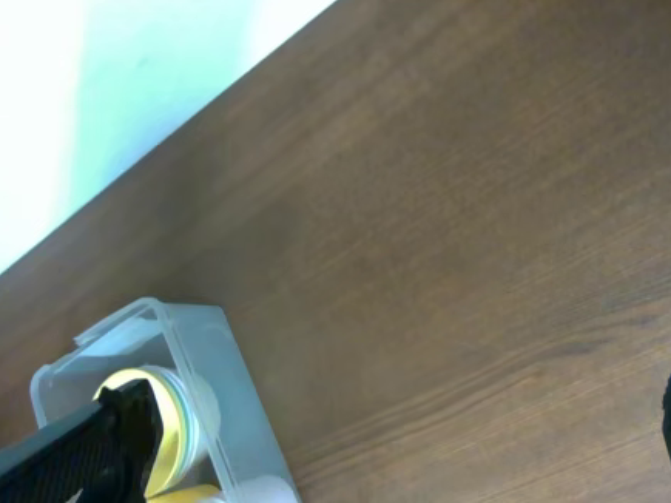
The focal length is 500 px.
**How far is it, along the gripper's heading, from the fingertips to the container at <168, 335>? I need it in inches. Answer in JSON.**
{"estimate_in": 11.3}

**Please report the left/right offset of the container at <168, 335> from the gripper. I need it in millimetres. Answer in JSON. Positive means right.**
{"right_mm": -207}

